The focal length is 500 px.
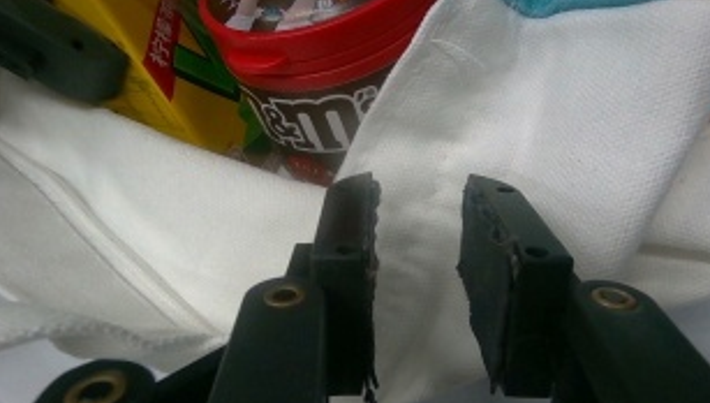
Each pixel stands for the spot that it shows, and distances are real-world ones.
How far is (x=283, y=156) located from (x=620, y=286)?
0.10 metres

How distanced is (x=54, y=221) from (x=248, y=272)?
82 millimetres

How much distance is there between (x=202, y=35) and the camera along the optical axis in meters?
0.15

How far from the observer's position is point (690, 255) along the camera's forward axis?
0.347 feet

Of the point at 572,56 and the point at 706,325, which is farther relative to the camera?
the point at 706,325

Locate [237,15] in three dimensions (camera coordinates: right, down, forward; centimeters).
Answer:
(-2.8, -4.4, 11.9)

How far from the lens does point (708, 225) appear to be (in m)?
0.10

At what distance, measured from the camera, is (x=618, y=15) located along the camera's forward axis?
0.315 ft

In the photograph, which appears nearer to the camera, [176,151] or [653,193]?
[653,193]

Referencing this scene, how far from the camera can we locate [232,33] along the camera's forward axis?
0.12 metres

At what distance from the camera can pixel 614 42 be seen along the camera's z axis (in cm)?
9.7

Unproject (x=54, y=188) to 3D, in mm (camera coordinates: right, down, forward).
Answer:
(-102, -4, 173)

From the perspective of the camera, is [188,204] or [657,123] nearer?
[657,123]

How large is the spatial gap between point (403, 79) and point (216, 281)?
0.253 ft

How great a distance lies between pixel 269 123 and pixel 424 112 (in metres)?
0.04

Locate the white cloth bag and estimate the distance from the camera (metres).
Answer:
(595,128), 0.099 metres

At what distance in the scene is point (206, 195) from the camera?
145 millimetres

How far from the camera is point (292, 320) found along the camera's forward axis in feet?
0.22
